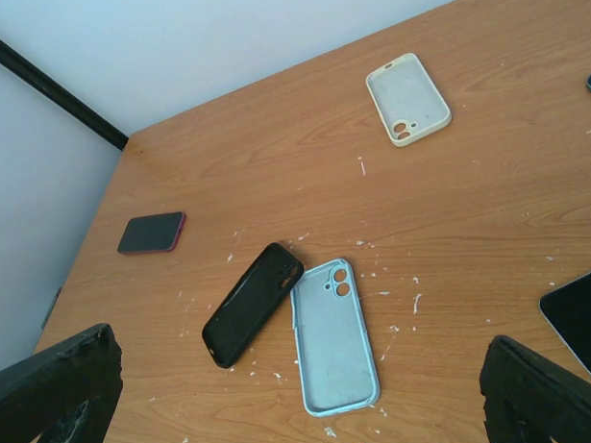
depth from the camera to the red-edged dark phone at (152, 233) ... 641 mm
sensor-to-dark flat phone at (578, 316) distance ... 286 mm
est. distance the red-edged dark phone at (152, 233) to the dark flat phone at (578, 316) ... 585 mm
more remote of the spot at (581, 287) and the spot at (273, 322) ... The spot at (273, 322)
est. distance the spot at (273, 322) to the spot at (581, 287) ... 297 mm
